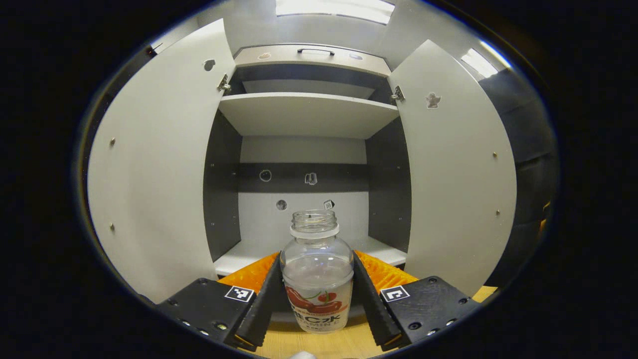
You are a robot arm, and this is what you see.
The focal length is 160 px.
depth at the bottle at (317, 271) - 9.6 cm.
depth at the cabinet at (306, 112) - 41.8 cm.
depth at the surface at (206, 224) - 27.3 cm.
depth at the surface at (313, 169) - 59.7 cm.
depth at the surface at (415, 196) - 36.0 cm.
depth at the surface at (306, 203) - 58.1 cm.
